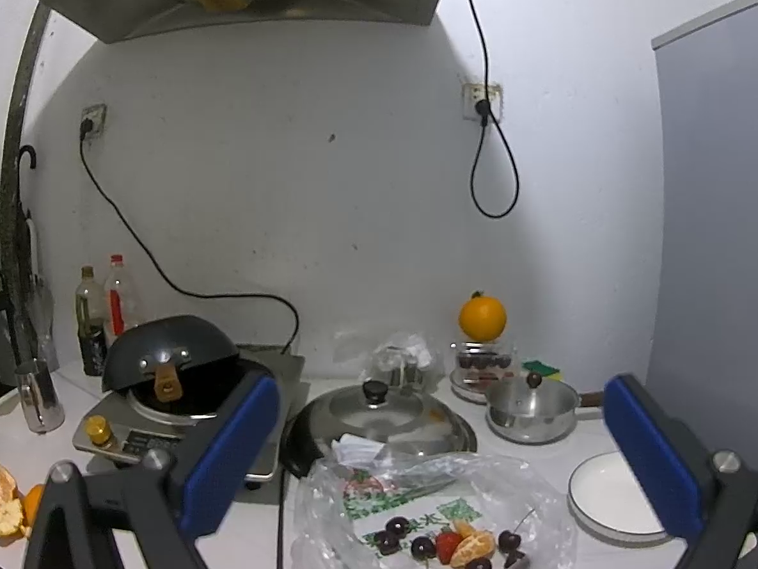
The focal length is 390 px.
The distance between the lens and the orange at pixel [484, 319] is 29.1 inches.
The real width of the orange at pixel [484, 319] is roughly 3.6 inches.
